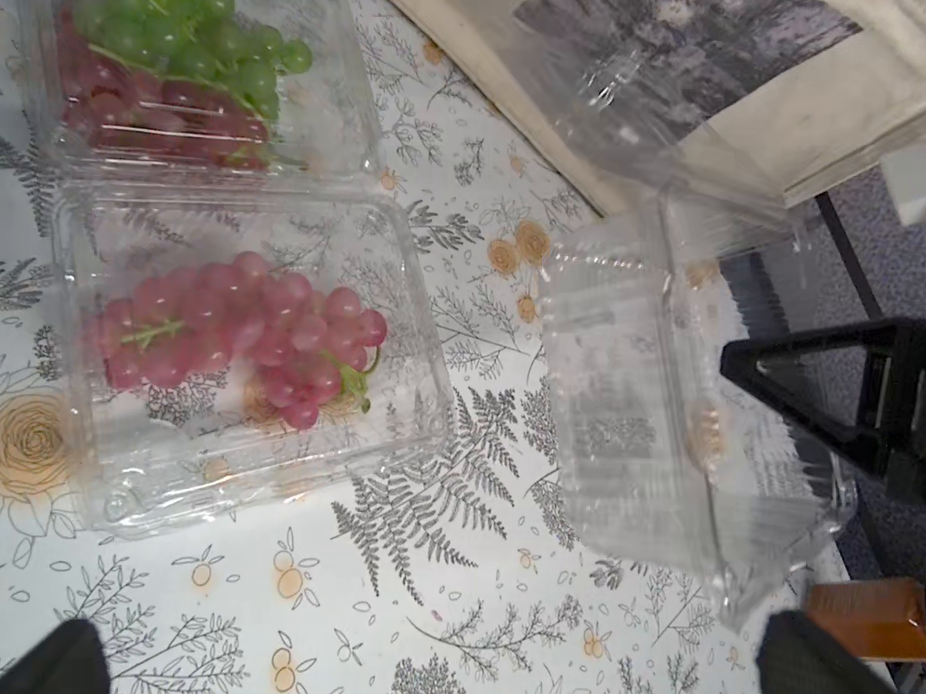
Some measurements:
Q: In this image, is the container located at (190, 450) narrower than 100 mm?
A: No.
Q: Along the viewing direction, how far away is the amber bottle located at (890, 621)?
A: 508 mm.
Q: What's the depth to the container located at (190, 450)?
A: 313 mm.
